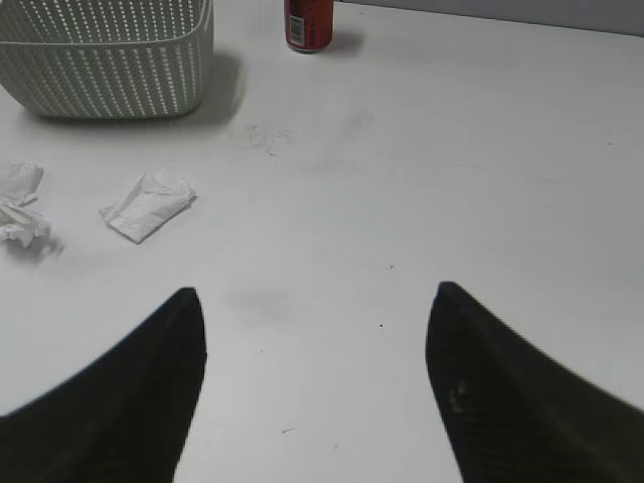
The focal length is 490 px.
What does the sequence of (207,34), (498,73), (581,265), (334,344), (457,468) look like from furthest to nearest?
(498,73)
(207,34)
(581,265)
(334,344)
(457,468)

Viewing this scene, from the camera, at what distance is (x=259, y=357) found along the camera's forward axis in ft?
1.11

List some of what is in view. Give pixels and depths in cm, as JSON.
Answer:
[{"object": "red can", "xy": [307, 23], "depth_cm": 53.6}]

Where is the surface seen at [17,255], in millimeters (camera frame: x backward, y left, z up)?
(-389, 240, -25)

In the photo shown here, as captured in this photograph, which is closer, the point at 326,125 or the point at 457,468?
the point at 457,468

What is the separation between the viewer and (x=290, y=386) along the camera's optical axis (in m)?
0.33

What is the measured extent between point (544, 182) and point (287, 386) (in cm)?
29.0

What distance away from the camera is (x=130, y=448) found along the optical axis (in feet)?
0.25

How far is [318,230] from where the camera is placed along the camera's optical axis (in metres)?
0.41

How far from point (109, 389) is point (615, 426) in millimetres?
72

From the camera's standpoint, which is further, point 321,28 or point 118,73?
point 321,28

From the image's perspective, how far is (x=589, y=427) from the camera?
66 millimetres

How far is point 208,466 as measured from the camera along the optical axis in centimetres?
29.7

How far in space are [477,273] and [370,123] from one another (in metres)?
0.19

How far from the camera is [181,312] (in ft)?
0.34

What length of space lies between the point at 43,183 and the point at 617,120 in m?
0.55

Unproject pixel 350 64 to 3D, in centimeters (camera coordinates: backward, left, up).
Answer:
(-55.2, -2.9, 17.7)

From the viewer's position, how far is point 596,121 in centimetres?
49.7
